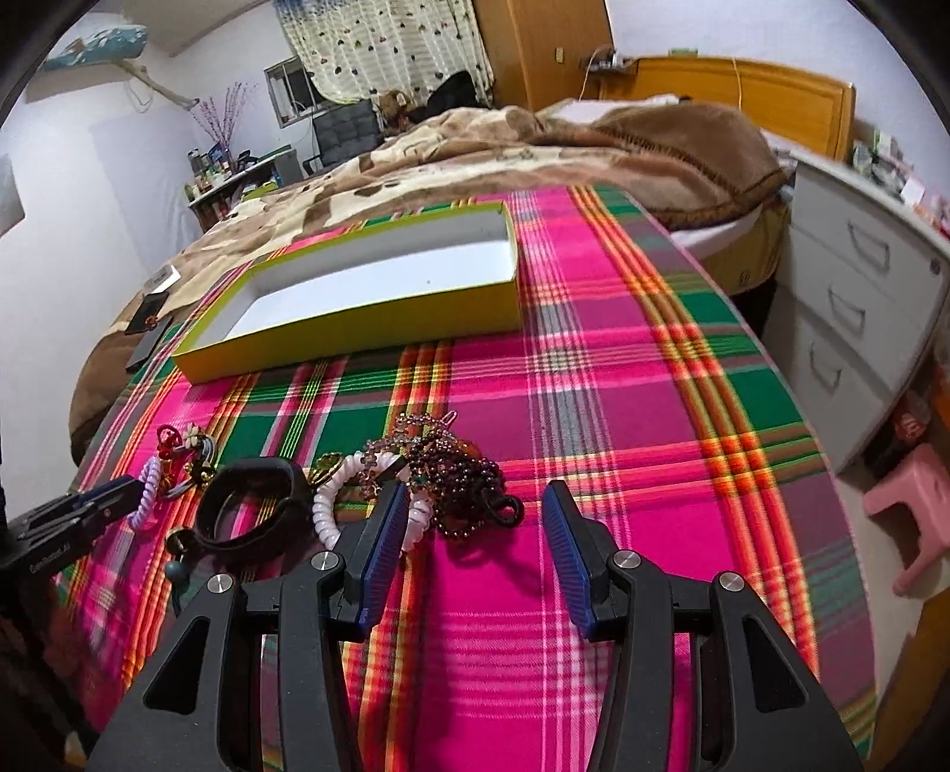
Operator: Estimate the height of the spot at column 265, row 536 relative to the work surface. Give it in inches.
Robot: Its height is 0.6 inches.
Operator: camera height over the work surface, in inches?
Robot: It's 5.0 inches up.
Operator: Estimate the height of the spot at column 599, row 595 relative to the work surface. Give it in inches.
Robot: Its height is 1.7 inches.
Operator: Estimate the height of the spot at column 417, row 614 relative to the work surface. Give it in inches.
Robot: Its height is 0.0 inches.
